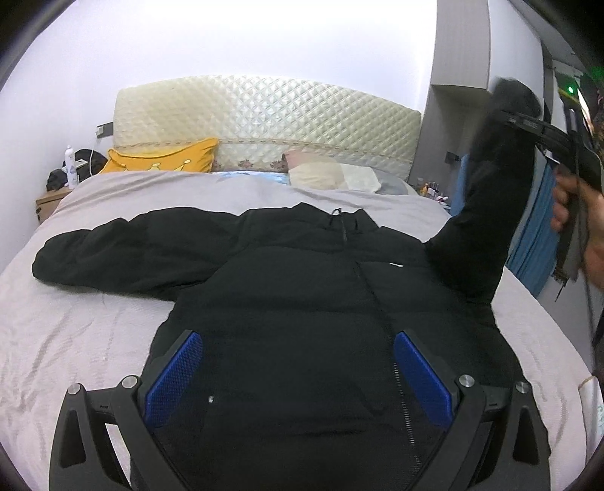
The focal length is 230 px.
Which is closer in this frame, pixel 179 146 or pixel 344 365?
pixel 344 365

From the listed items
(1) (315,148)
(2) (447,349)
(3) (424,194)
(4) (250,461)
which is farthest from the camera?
(3) (424,194)

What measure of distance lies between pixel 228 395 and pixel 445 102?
5.719 feet

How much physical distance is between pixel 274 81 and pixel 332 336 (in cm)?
116.6

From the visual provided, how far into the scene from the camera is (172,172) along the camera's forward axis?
0.744 m

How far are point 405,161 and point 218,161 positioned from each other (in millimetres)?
1071

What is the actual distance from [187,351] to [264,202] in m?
0.610

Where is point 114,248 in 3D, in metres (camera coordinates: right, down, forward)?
(-0.326, -0.026, 0.314)

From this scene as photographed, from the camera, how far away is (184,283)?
0.322 metres

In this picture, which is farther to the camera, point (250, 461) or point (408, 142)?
point (408, 142)

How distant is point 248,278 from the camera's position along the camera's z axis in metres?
0.331

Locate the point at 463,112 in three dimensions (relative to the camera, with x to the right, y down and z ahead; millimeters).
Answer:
(1127, -1039, 1037)

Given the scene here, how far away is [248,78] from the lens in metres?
0.844

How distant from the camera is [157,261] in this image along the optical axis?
333mm

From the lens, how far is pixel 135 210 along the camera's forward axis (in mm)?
552

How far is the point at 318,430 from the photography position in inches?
6.89

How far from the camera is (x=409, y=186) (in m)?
1.025
